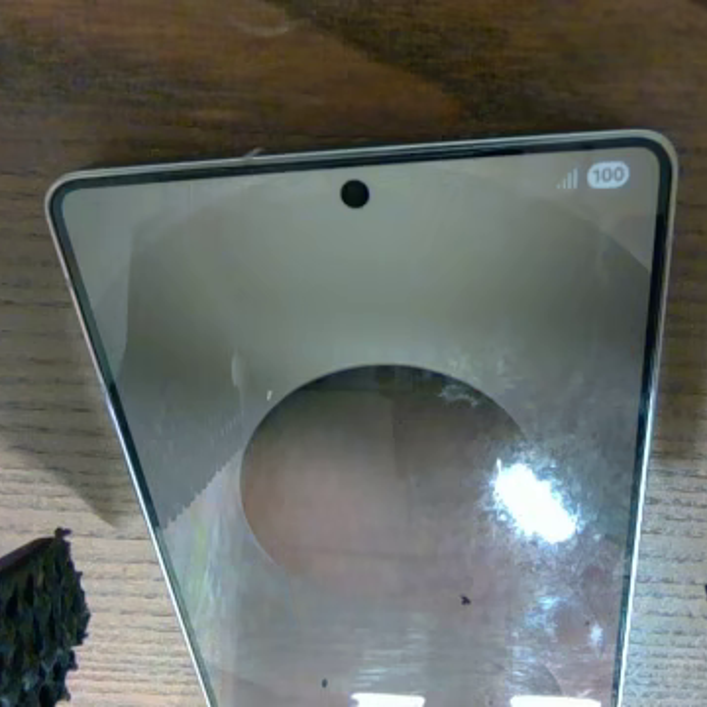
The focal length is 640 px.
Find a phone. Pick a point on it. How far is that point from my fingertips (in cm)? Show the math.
Where the fingertips would meet: at (409, 580), depth ≈ 9.5 cm
Phone: at (374, 313), depth ≈ 9.5 cm
Ahead = object depth - fingertip depth = 9.5 - 9.5 = 0.0 cm
Right of the fingertips ≈ -0.5 cm
Down from the fingertips ≈ -4.0 cm
Straight-line distance = √(ahead² + right² + down²) = √(0.0² + (-0.5)² + (-4.0)²) = 4.0 cm
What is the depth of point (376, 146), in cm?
8.5
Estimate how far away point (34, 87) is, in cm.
8.1
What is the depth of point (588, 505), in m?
0.11
